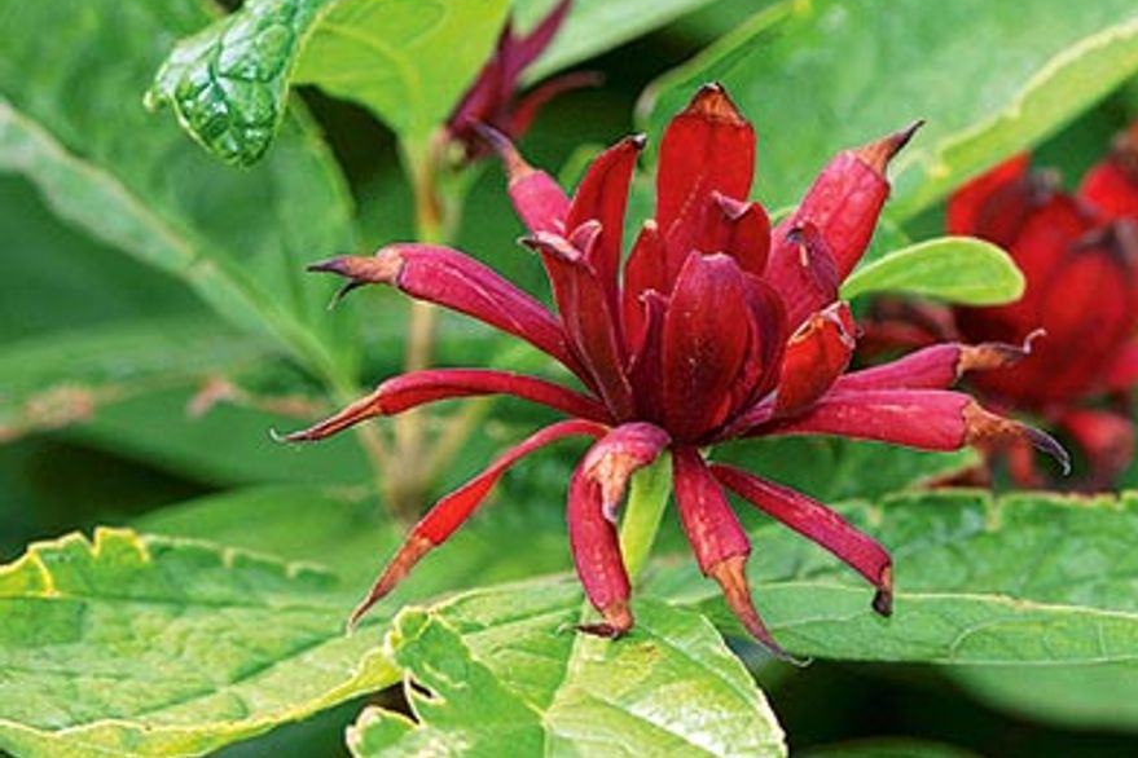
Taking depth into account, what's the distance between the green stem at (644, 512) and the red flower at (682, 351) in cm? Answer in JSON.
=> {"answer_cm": 1.7}
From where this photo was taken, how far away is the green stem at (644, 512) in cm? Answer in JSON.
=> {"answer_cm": 27.5}
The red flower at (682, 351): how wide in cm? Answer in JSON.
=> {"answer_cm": 4.9}
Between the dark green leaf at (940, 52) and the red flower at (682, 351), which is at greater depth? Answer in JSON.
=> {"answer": "dark green leaf"}
